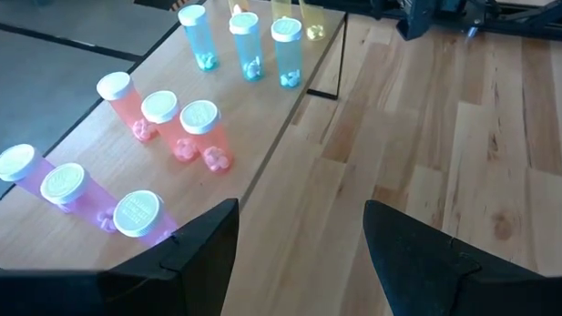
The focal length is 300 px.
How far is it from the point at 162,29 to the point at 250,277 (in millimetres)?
2315

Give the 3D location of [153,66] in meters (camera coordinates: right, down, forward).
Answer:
(-0.147, -0.106, 0.340)

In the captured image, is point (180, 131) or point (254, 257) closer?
point (180, 131)

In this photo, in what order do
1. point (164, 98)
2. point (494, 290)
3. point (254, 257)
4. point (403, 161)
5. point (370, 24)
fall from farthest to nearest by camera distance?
1. point (370, 24)
2. point (403, 161)
3. point (254, 257)
4. point (164, 98)
5. point (494, 290)

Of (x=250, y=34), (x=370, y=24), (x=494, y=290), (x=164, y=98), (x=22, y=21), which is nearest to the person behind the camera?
(x=494, y=290)

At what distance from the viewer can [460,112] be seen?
44.7cm

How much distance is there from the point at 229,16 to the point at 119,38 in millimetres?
2221

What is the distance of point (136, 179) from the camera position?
0.819 feet

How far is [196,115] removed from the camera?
203 mm

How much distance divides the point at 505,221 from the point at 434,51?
0.33 metres

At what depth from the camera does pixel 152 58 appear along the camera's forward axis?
1.141ft

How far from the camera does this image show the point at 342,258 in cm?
33.7

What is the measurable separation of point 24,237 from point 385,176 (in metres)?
0.38

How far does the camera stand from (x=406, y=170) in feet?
1.30

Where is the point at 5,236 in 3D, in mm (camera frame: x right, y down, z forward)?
(-218, 62, 229)

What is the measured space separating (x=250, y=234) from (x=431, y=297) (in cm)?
31.0

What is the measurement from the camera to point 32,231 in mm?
230

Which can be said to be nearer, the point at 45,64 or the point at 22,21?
the point at 45,64

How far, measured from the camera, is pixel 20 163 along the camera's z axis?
0.655ft

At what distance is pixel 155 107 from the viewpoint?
213 millimetres

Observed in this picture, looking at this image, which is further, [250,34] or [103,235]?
[250,34]

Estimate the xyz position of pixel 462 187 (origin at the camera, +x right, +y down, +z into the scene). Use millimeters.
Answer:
(232, 37, 376)

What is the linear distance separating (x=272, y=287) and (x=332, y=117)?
263 millimetres
